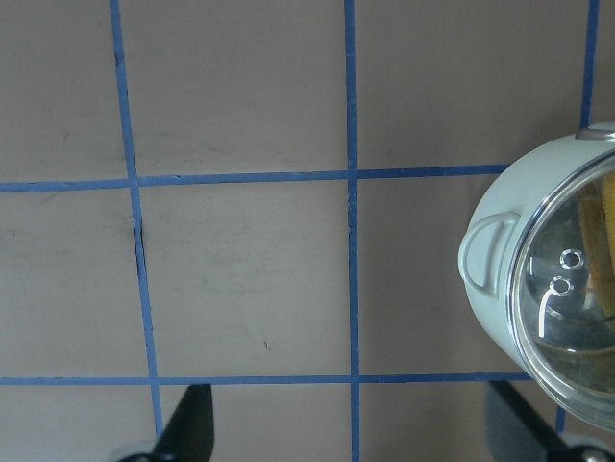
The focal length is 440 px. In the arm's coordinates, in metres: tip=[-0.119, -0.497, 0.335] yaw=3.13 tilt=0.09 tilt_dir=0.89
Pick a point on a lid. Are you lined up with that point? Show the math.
Lid: at (562, 274)
Spot straight below the gripper: (337, 232)
Error right in the picture ≈ 0.220 m
Error up in the picture ≈ -0.034 m
Picture right, in the arm's axes = (cos(yaw), sin(yaw)) = (cos(3.13), sin(3.13)) = (-1.000, 0.012)
Picture up, in the arm's axes = (-sin(yaw), cos(yaw)) = (-0.012, -1.000)
Move = error right × picture right + error up × picture up = 0.220 × (-1.000, 0.012) + (-0.034) × (-0.012, -1.000) = (-0.220, 0.037) m
Target = tip + move = (-0.119, -0.497) + (-0.220, 0.037) = (-0.339, -0.460) m
Length of the move = √((-0.220)² + 0.037²) = 0.223 m
Lined up (within 0.02 m)? 0.223 ≥ 0.02, so no
